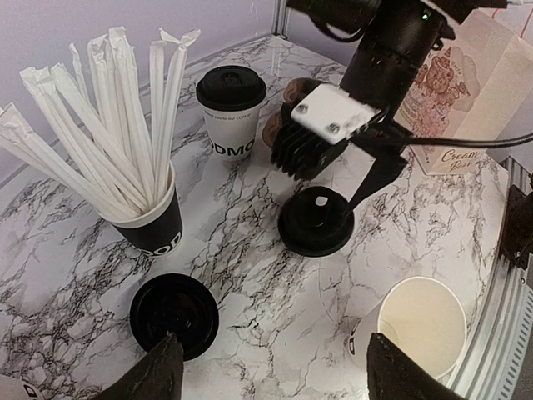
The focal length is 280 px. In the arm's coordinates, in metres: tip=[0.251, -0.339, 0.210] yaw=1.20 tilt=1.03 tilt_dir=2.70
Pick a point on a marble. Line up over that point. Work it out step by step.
Marble: pixel (71, 275)
Spot straight below the gripper: (255, 367)
Offset right in the image ≈ -0.238 m
Offset up in the image ≈ 0.083 m
Image right, in the arm's axes = (cos(yaw), sin(yaw)) = (cos(1.20), sin(1.20)) = (0.362, 0.932)
Image up, in the arm's axes = (-sin(yaw), cos(yaw)) = (-0.932, 0.362)
Move = offset right × image right + offset up × image up = -0.238 × (0.362, 0.932) + 0.083 × (-0.932, 0.362) = (-0.164, -0.192) m
New position = tip + move = (0.251, -0.339) + (-0.164, -0.192) = (0.087, -0.531) m
Length of the move = √((-0.164)² + (-0.192)²) = 0.253 m
Lined up before the move (within 0.02 m)? 0.253 ≥ 0.02, so no
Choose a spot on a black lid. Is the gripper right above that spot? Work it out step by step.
Black lid: pixel (230, 87)
Spot straight below the gripper: (255, 367)
Offset right in the image ≈ -0.041 m
Offset up in the image ≈ 0.282 m
Image right, in the arm's axes = (cos(yaw), sin(yaw)) = (cos(1.20), sin(1.20)) = (0.362, 0.932)
Image up, in the arm's axes = (-sin(yaw), cos(yaw)) = (-0.932, 0.362)
Move = offset right × image right + offset up × image up = -0.041 × (0.362, 0.932) + 0.282 × (-0.932, 0.362) = (-0.278, 0.064) m
New position = tip + move = (0.251, -0.339) + (-0.278, 0.064) = (-0.027, -0.275) m
Length of the move = √((-0.278)² + 0.064²) = 0.285 m
Lined up (within 0.02 m)? 0.285 ≥ 0.02, so no
